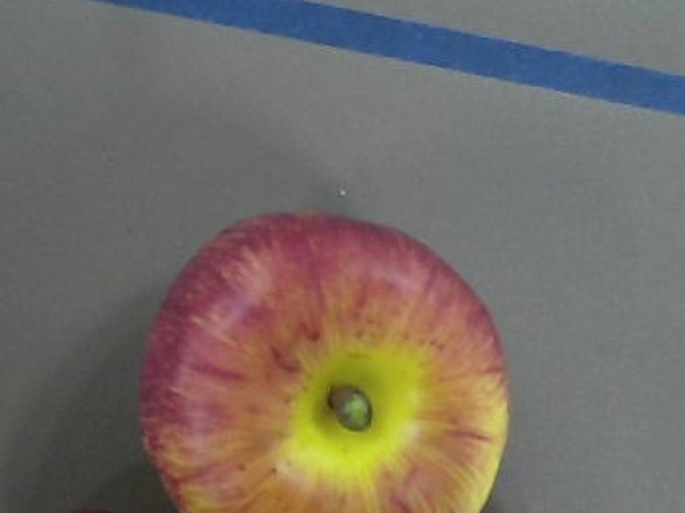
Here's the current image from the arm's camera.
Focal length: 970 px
Can you tell me whether pixel (289, 375) or pixel (656, 241) is closer to the camera? Answer: pixel (289, 375)
Estimate depth: pixel (277, 474). (Unit: millimetres) Leave out the unit. Answer: 165
What's the z-distance of pixel (308, 101) from the camera? (Unit: millimetres) Leave out the unit. Answer: 214
Pixel (370, 488) — depth? (Unit: millimetres) Leave out the unit. Answer: 167
I'm checking: pixel (684, 107) further than 100 mm from the camera? Write 1 for yes and 0 for no. Answer: 1
Depth of pixel (368, 504) from the viewer? (Unit: millimetres) Leave out the unit. Answer: 167
